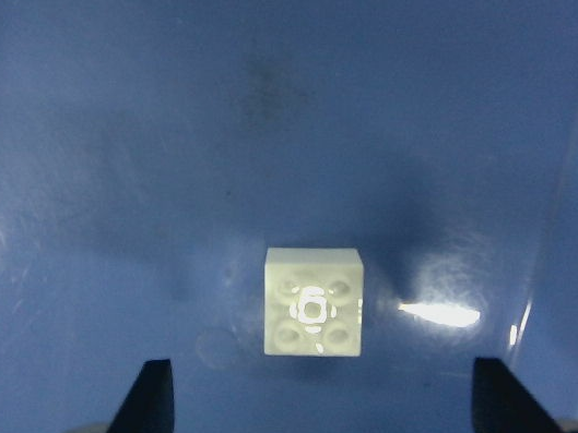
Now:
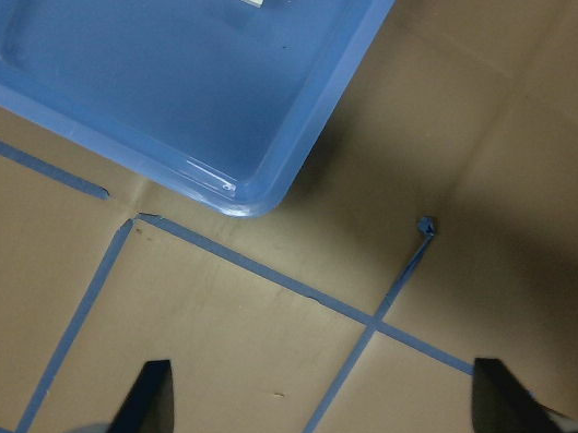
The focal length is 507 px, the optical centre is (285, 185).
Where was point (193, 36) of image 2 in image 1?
[247, 422]
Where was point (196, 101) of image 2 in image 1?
out of view
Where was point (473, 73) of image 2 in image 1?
out of view
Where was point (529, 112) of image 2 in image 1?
out of view
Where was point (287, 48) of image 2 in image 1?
[431, 384]
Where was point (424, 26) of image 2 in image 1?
out of view
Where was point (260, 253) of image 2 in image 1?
out of view
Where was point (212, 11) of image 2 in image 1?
[266, 369]
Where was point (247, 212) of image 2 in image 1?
out of view
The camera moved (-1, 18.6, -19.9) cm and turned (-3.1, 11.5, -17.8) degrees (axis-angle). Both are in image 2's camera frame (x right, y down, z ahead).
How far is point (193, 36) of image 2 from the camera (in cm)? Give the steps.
Same point in image 1: (247, 422)
Lens distortion: small
With the camera's turn undone = (247, 422) rotated by (3.1, -11.5, 17.8) degrees = (76, 361)
Shift in y = 361 - 36 = 325 px
Pixels from centre = 361 - 185 = 176 px
Depth = (focal length * move down - pixels from centre * move ahead) / shift = (507 * 18.6 - 176 * (-19.9)) / 325 = (9430.2 - (-3502.4)) / 325 = 12932.6 / 325 = 39.8 cm
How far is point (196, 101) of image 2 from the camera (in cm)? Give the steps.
Same point in image 1: out of view, so can't triangulate
Depth by eye: about 40.8 cm
